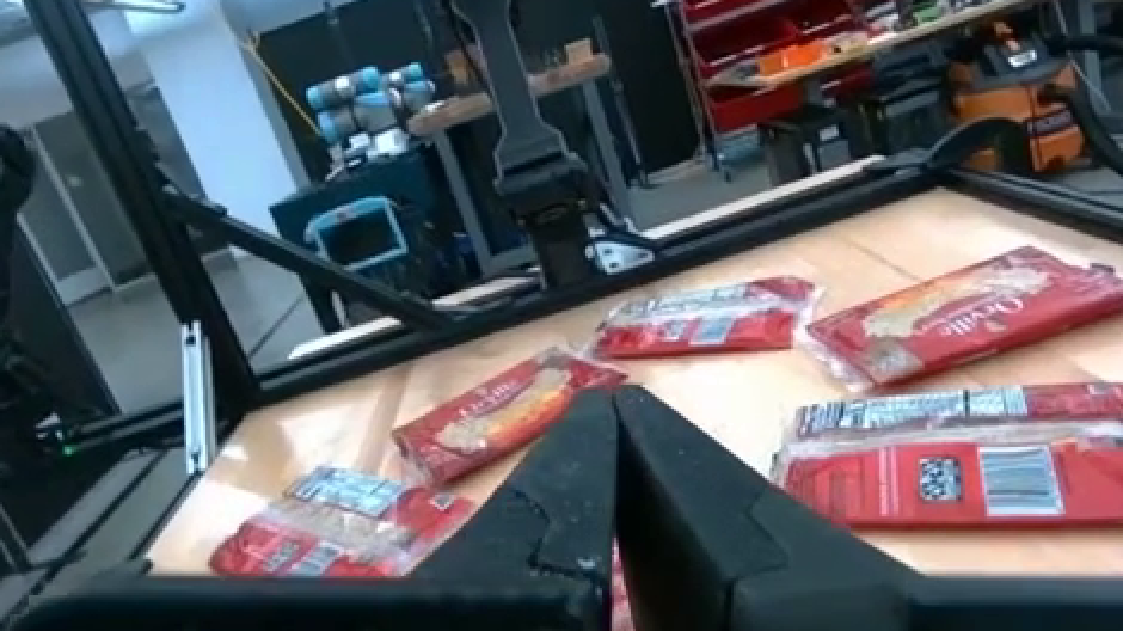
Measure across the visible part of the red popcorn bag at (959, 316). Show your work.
Physical span: about 16.9 cm
Edges: (825, 362), (1106, 268)
Span in the image = sqrt((1106 - 825)^2 + (362 - 268)^2) = 296 px
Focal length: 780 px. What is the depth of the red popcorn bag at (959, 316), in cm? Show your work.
Distance = focal length * physical span / span in the image = 780 * 16.9 / 296 = 44.5 cm
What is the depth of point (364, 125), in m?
2.673
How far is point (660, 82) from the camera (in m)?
4.055
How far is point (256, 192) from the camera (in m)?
4.690
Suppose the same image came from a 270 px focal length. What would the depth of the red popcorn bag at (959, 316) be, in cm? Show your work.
Distance = focal length * physical span / span in the image = 270 * 16.9 / 296 = 15.4 cm
